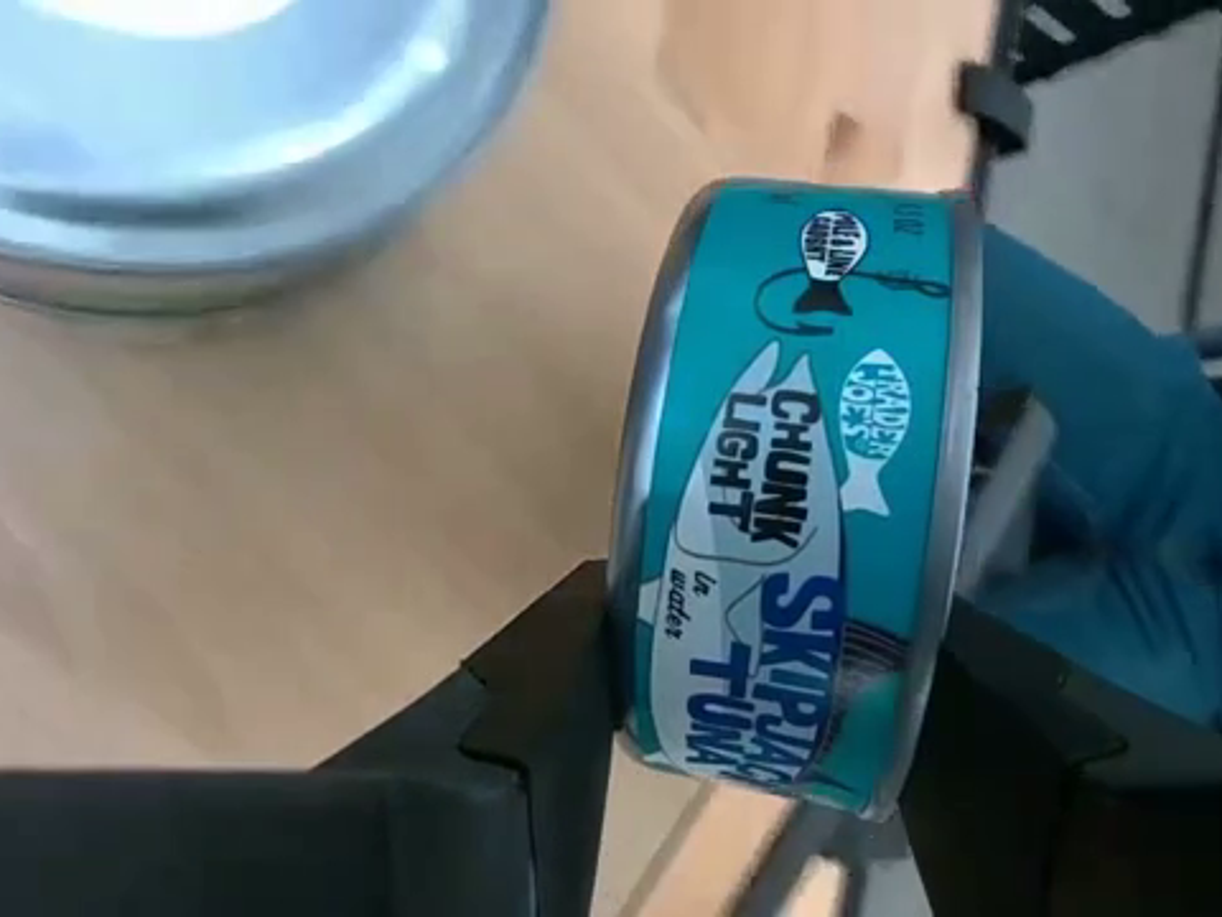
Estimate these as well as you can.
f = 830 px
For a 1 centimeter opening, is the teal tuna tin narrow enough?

no

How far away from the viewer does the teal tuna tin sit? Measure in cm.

8.2 centimeters

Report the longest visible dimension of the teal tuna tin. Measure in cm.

6.8 centimeters

